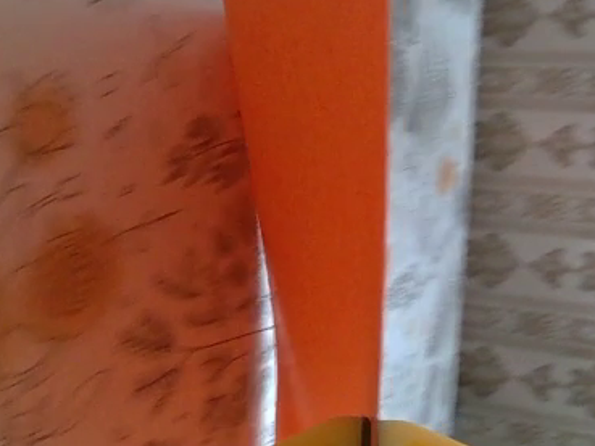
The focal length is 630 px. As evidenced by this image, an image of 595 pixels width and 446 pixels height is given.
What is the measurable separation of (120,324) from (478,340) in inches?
25.28

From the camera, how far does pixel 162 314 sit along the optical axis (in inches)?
7.45

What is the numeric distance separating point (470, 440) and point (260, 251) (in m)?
0.63

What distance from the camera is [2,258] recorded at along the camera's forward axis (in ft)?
0.45

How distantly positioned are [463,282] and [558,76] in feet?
0.83

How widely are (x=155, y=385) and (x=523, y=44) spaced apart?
24.63 inches

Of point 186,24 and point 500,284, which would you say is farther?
point 500,284

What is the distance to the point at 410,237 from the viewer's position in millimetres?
456

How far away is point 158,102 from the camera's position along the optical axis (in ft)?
0.58

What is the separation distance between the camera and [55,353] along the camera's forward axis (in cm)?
15.2

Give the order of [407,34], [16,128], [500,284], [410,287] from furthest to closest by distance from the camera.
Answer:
[500,284] > [410,287] > [407,34] > [16,128]

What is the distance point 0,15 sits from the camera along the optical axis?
0.13 meters

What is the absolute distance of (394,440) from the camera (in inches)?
3.19

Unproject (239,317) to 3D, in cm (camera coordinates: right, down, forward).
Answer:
(-2.1, 3.5, 23.2)

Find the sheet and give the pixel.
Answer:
(316,140)

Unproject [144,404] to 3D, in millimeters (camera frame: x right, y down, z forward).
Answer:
(-44, 52, 185)

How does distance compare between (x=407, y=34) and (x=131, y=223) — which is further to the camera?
(x=407, y=34)

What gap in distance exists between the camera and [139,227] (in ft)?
0.58
